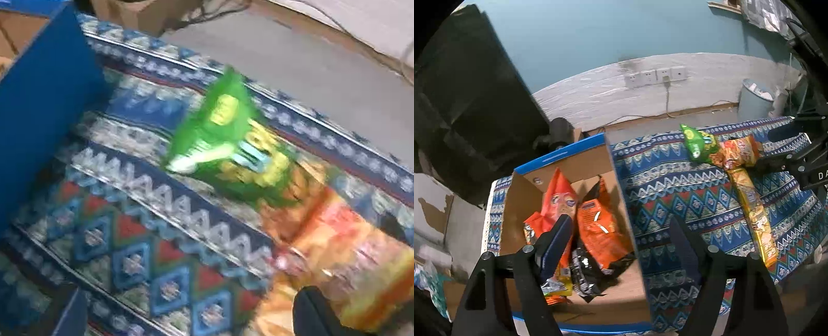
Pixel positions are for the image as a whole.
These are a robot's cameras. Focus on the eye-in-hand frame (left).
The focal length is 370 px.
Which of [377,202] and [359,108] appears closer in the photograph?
[377,202]

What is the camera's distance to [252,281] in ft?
0.880

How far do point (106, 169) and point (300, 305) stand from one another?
0.234 meters

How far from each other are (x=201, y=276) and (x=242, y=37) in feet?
2.419

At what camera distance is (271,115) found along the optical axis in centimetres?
31.2

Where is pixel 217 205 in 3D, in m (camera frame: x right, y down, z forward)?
(0.008, 0.029, 0.289)

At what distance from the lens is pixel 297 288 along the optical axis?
241mm

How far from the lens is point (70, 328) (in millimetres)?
85

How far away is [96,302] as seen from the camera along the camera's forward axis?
25.7 centimetres

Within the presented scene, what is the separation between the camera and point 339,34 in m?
0.839

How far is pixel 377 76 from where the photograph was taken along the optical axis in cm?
81.8

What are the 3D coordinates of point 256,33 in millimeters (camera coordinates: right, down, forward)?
(124, -335, 884)

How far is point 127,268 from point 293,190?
5.28 inches

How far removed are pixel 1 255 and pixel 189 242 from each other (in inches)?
6.42

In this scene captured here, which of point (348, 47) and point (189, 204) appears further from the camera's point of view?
point (348, 47)

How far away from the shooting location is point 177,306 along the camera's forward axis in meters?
0.259

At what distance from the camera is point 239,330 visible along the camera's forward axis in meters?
0.254

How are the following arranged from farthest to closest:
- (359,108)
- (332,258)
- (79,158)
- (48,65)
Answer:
(359,108), (79,158), (48,65), (332,258)

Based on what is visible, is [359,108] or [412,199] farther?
[359,108]

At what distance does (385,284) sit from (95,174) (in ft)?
0.783

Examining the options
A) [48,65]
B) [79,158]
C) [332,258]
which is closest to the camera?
[332,258]

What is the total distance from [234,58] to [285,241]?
67.0 centimetres

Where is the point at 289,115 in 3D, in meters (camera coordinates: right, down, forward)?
(0.069, -0.045, 0.309)
